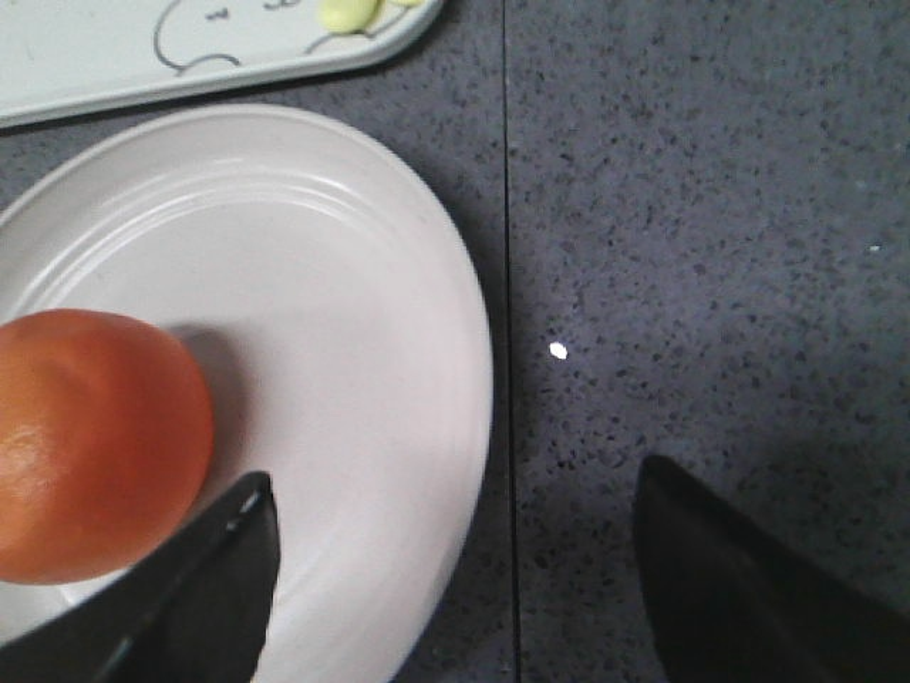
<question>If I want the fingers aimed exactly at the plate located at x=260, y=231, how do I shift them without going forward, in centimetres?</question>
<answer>6.6 to the left and 1.9 up</answer>
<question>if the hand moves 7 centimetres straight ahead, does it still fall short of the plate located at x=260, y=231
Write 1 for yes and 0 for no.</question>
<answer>1</answer>
